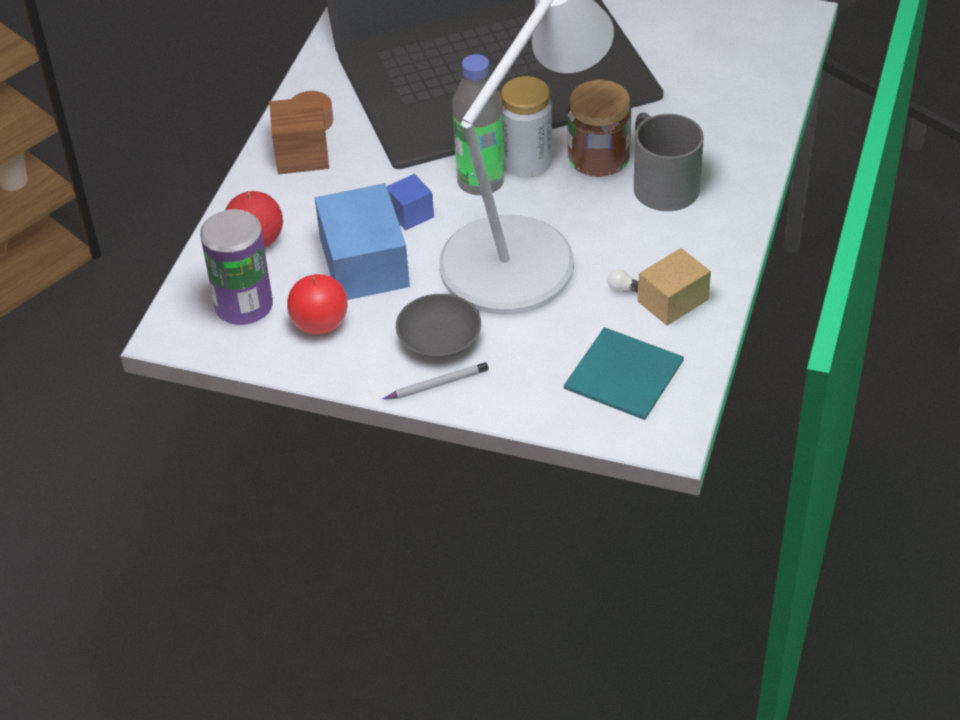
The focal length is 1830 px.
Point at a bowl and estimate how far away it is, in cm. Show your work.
Pixel: (438, 325)
Edge pixels: (395, 325), (481, 325)
Span in pixels = 481 - 395 = 86 px
Actual span: about 9.4 cm
Distance = focal length * actual span / span in pixels = 1830 * 9.4 / 86 = 200.0 cm
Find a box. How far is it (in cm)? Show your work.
Pixel: (363, 241)
Edge pixels: (352, 190), (374, 294)
Span in pixels = sqrt((374 - 352)^2 + (294 - 190)^2) = 106 px
Actual span: about 12.3 cm
Distance = focal length * actual span / span in pixels = 1830 * 12.3 / 106 = 212.3 cm
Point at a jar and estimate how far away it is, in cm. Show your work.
Pixel: (527, 126)
Edge pixels: (525, 77), (529, 176)
Span in pixels = sqrt((529 - 525)^2 + (176 - 77)^2) = 99 px
Actual span: about 11.9 cm
Distance = focal length * actual span / span in pixels = 1830 * 11.9 / 99 = 220.0 cm
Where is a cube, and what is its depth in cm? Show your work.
Pixel: (411, 201)
Edge pixels: (403, 179), (422, 222)
Span in pixels = sqrt((422 - 403)^2 + (222 - 179)^2) = 47 px
Actual span: about 5.4 cm
Distance = focal length * actual span / span in pixels = 1830 * 5.4 / 47 = 210.3 cm
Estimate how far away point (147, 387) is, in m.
3.160
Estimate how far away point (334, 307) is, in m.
1.993
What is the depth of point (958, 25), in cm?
302.0
